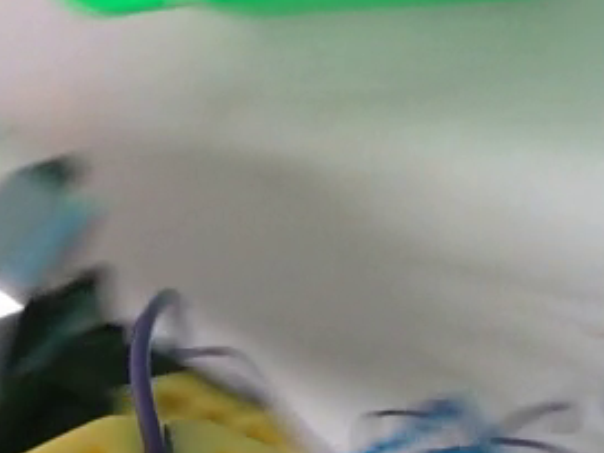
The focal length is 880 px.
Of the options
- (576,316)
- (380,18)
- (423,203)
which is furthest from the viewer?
(380,18)

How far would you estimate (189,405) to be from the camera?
0.239m

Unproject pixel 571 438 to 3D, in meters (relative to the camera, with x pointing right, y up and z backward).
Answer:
(0.085, -0.067, -0.305)

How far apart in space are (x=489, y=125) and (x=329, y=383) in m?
0.119

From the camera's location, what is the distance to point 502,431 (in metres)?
0.318

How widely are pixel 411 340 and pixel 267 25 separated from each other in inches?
6.78

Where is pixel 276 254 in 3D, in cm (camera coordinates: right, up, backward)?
(-1.2, -1.2, -39.2)

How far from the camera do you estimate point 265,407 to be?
0.249m

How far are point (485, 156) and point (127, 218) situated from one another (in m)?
0.195

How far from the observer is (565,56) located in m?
0.334

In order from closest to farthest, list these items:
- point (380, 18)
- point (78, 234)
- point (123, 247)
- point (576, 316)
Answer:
point (78, 234) < point (576, 316) < point (380, 18) < point (123, 247)

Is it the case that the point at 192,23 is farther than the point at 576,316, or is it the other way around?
the point at 192,23

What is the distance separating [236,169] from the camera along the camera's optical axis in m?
0.417

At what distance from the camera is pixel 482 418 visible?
1.060 ft

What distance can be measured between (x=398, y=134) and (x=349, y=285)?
6.5cm

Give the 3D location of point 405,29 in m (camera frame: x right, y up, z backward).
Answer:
(0.043, 0.084, -0.378)

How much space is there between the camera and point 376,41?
0.386m

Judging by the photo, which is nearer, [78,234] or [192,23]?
[78,234]

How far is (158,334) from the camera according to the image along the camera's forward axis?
0.419 meters

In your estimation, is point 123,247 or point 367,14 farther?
point 123,247

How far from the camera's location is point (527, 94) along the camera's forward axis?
0.340 metres

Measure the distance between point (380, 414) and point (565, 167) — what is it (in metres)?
0.113
